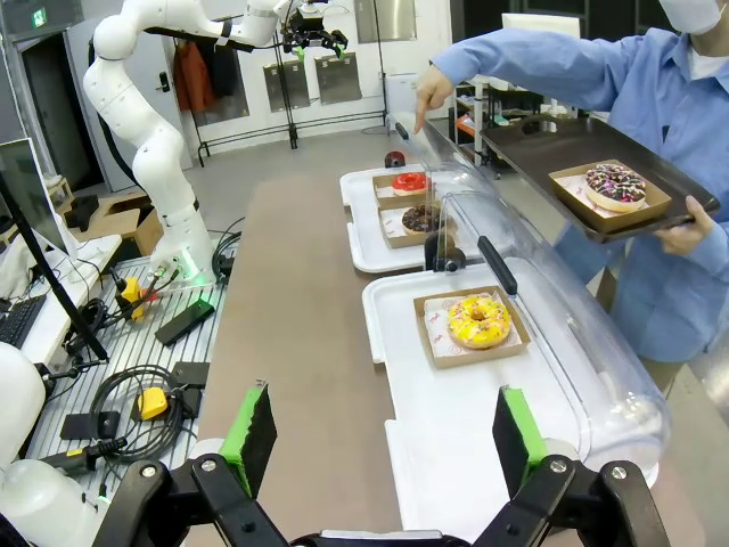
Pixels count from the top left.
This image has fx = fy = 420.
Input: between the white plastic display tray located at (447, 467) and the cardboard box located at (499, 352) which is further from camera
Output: the cardboard box
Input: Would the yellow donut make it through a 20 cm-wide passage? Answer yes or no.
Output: yes
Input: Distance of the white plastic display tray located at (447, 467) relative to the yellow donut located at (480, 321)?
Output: 22.1 cm
